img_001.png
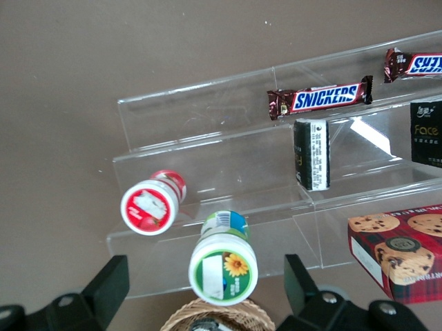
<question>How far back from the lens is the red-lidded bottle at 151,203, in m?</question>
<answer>0.261</answer>
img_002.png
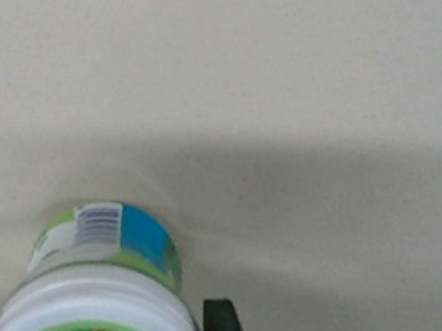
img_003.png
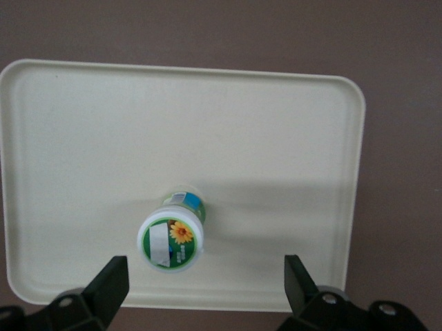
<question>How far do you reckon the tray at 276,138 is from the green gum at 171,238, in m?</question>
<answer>0.155</answer>
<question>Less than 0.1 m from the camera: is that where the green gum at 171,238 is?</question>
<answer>no</answer>
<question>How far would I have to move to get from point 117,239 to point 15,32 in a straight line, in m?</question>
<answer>0.243</answer>
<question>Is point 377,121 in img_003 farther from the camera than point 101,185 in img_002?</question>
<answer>yes</answer>
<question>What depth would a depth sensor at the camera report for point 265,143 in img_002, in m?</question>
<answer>0.214</answer>
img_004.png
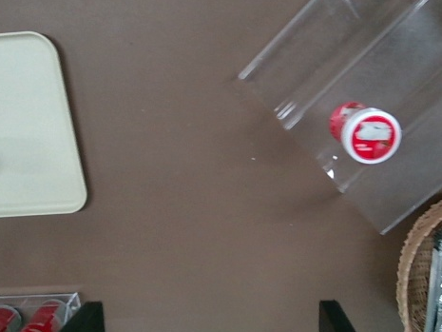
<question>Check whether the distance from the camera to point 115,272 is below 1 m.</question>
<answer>yes</answer>
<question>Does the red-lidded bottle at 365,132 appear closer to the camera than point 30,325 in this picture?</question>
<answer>yes</answer>
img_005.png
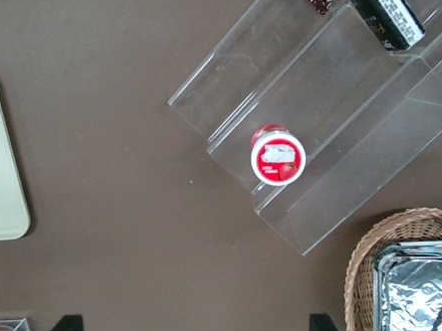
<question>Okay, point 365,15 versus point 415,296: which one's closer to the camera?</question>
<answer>point 365,15</answer>
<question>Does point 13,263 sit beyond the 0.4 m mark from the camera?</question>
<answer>yes</answer>
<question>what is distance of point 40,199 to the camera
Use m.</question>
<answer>0.591</answer>
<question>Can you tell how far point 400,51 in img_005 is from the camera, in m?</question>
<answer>0.410</answer>
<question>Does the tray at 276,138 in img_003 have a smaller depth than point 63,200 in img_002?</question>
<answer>no</answer>
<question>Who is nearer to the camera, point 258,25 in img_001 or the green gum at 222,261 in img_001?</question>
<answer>green gum at 222,261 in img_001</answer>
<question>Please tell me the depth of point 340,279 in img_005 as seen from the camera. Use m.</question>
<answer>0.600</answer>
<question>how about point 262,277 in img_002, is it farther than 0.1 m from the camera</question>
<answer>yes</answer>
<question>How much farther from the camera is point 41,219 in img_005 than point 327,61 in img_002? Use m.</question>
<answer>0.389</answer>
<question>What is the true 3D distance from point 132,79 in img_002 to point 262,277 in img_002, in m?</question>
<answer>0.083</answer>
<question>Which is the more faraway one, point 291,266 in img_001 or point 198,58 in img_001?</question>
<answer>point 198,58 in img_001</answer>
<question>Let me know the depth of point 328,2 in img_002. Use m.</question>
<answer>0.207</answer>
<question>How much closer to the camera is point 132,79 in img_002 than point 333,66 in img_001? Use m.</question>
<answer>0.193</answer>
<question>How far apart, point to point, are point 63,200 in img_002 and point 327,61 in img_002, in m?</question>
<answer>0.100</answer>
